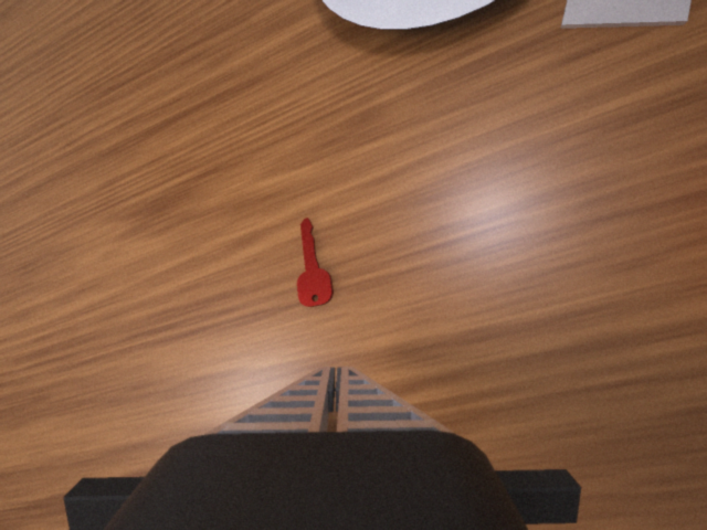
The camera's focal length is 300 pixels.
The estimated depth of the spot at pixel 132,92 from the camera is 0.255 metres.
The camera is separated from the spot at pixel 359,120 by 0.184 metres.
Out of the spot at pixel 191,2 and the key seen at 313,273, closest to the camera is the key seen at 313,273.
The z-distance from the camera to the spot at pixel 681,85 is 0.138 metres.
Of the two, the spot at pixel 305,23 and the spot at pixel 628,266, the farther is the spot at pixel 305,23.
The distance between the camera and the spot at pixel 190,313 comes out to 0.193 metres.
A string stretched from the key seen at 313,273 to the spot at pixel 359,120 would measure 0.097 metres.
